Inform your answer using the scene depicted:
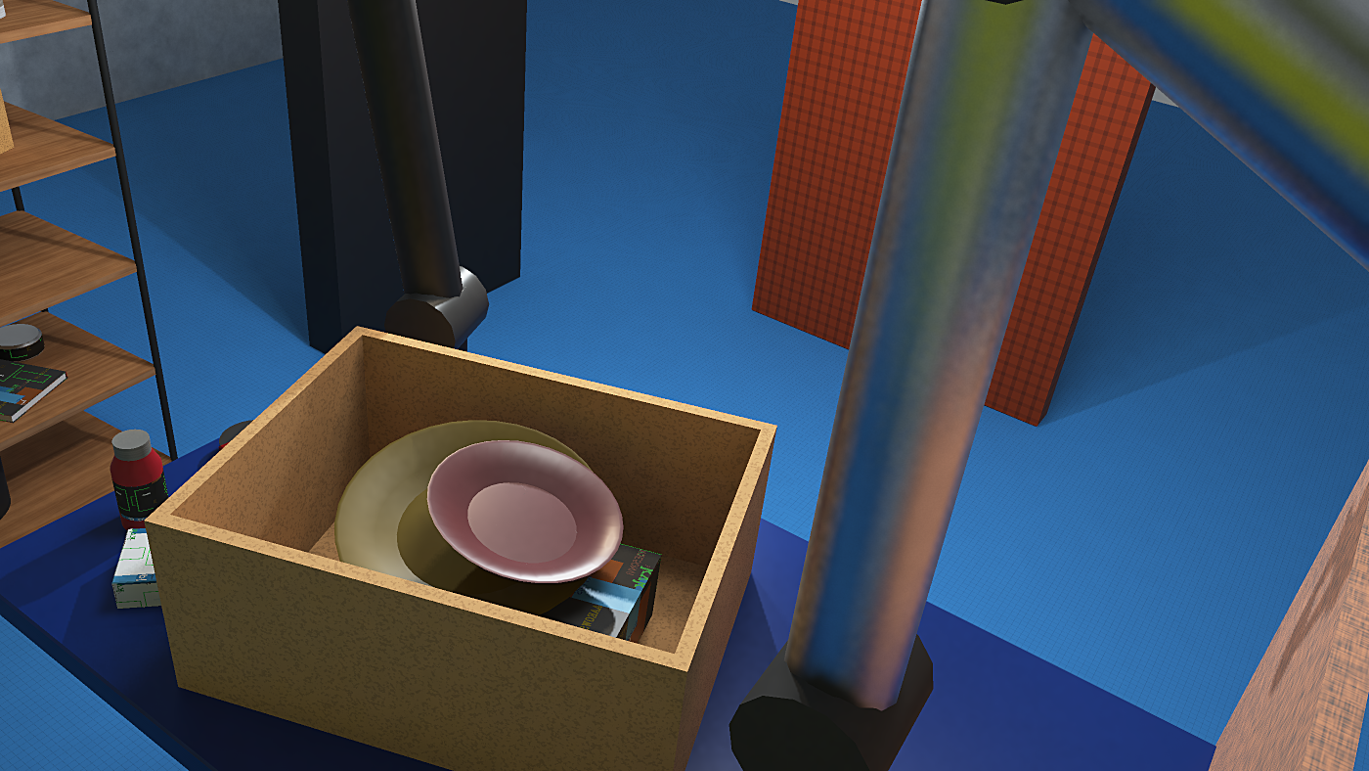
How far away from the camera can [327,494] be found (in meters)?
1.035

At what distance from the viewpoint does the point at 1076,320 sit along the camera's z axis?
2.454 metres

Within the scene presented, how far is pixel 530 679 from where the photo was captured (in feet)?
2.535

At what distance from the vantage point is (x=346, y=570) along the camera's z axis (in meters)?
0.774

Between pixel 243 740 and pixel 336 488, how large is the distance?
264mm

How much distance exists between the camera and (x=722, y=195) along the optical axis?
3499 millimetres

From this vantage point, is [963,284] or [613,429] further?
[613,429]

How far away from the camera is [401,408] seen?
3.491 ft

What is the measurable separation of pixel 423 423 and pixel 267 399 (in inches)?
56.42

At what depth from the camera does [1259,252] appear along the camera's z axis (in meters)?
3.547

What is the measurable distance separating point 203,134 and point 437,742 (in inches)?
123.36

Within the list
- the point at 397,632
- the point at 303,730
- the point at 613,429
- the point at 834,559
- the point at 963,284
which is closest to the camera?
the point at 963,284

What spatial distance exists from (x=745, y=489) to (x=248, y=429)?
39.8 centimetres

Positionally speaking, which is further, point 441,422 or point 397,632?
point 441,422

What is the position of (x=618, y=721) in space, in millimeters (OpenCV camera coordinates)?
(-45, 230, 771)

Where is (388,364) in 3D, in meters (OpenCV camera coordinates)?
(-0.273, -0.019, 1.041)

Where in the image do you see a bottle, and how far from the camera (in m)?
[137, 477], 0.996 m

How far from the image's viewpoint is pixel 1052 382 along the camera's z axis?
98.67 inches
